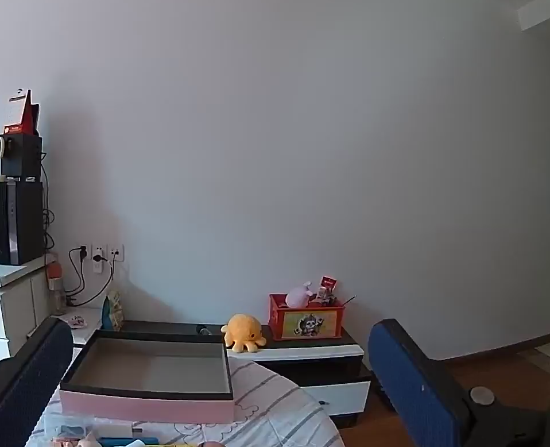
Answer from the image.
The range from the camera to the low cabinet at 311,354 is 144 cm.
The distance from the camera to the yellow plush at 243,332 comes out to 144 cm.
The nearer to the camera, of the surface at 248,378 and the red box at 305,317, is the surface at 248,378.
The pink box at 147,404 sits 47 cm from the camera.
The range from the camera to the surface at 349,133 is 178 cm.
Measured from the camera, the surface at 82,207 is 155 cm away.
